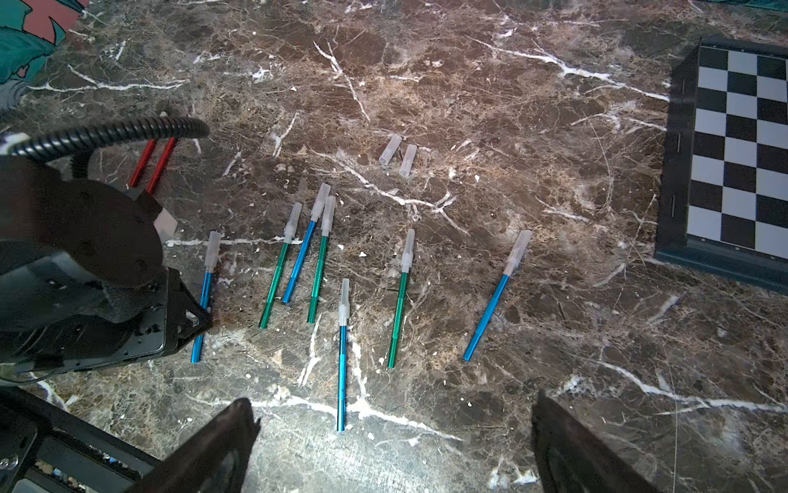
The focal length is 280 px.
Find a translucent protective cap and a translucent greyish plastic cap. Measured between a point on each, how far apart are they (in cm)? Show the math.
Translucent protective cap: pixel (526, 233), depth ≈ 30.3 cm
Translucent greyish plastic cap: pixel (211, 255), depth ≈ 34.1 cm
Difference across the image ≈ 37.1 cm
Depth difference = 34.1 - 30.3 = 3.8 cm
Straight-line distance = √(difference across the image² + depth difference²) = √(37.1² + 3.8²) = 37.3 cm
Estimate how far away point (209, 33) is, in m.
0.453
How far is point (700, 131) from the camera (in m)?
0.287
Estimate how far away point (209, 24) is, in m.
0.459
